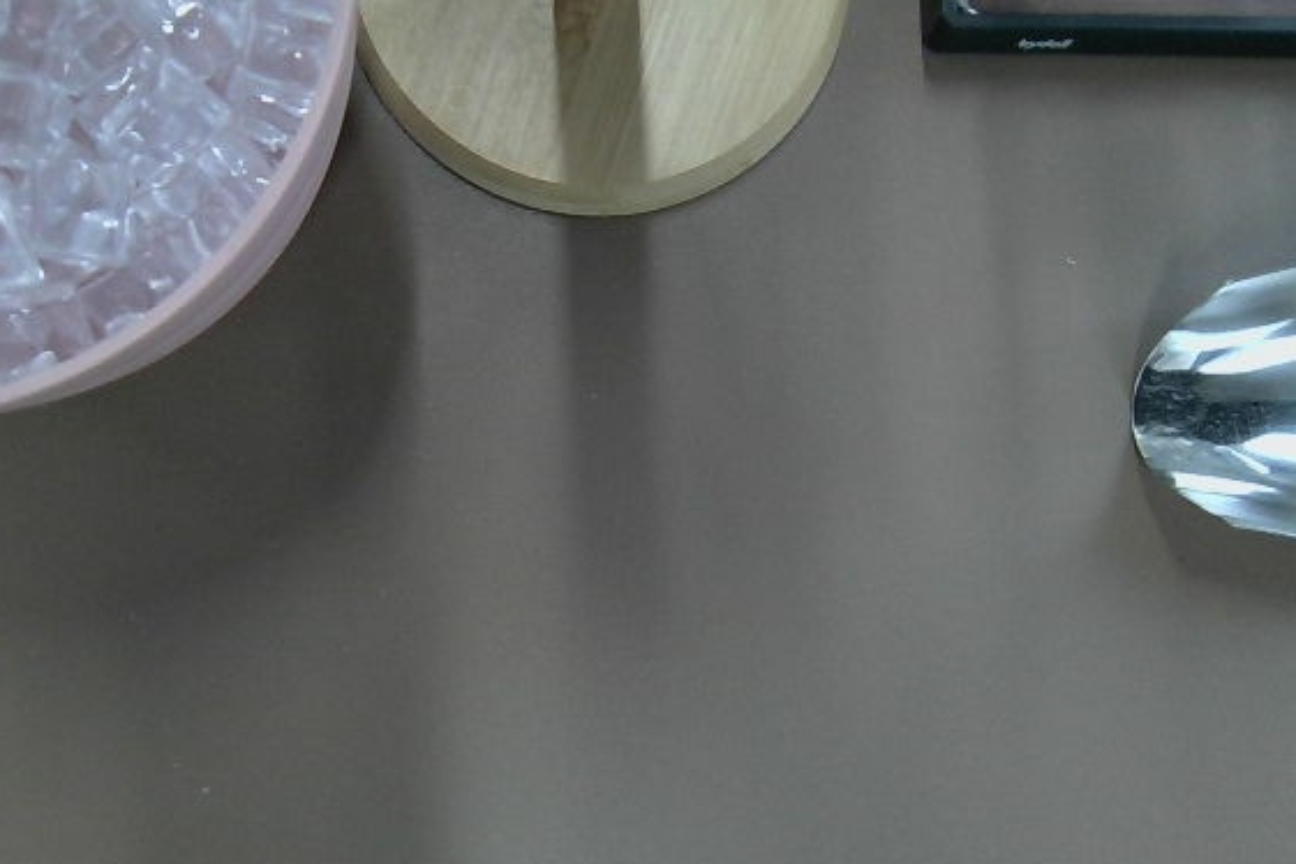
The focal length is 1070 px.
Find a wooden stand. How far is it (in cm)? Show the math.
Position in the image: (585, 84)
Edges: (375, 85), (821, 85)
Size in pixels = 821 - 375 = 446 px
Real size ~ 13.2 cm
Depth = focal length * real size / size in pixels = 1070 * 13.2 / 446 = 31.7 cm
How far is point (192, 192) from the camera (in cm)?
24.4
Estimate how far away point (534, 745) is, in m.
0.313
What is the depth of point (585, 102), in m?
0.310
